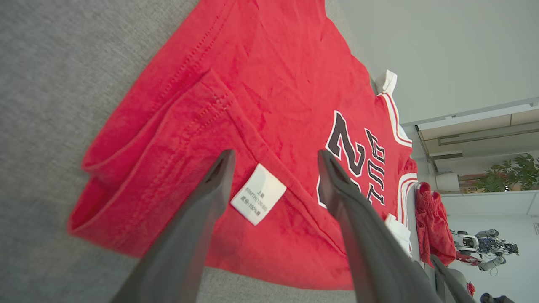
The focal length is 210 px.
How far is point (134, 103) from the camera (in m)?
0.09
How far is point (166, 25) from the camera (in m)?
0.10
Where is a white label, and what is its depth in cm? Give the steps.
Pixel: (258, 200)
Endpoints: (242, 215), (273, 175)
Apparent span = sqrt((273 - 242)^2 + (215 - 175)^2) = 51 px
Actual span: about 3.0 cm
Distance = focal length * actual span / apparent span = 210 * 3.0 / 51 = 12.4 cm
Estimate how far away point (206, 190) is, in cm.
7.7
